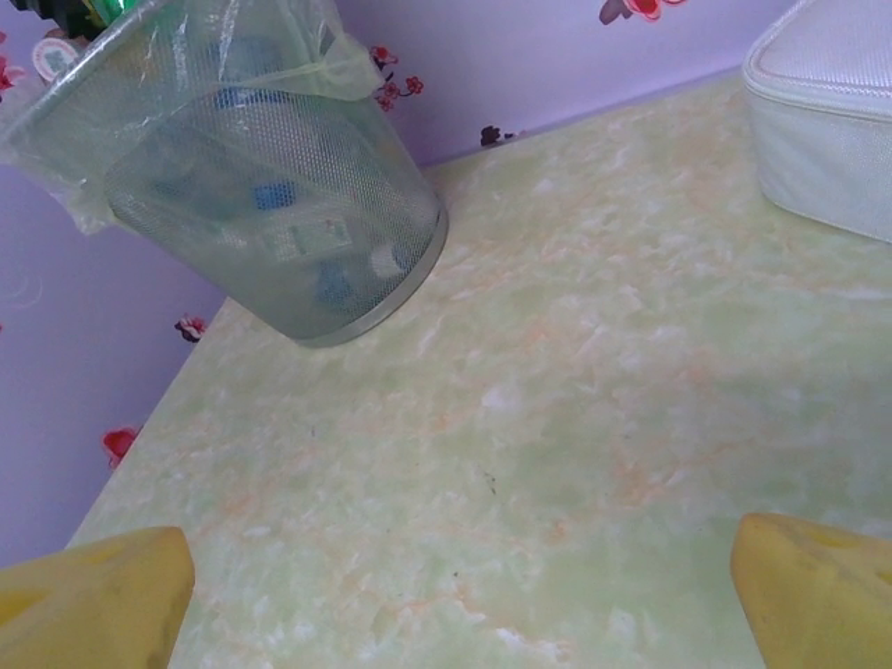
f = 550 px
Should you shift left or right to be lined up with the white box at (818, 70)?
Right.
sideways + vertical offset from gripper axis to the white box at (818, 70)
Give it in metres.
Right 0.18 m; up 0.08 m.
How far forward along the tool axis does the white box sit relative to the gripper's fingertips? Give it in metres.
About 0.23 m.
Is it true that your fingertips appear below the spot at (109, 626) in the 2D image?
No.
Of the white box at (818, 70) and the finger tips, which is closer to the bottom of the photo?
The finger tips.
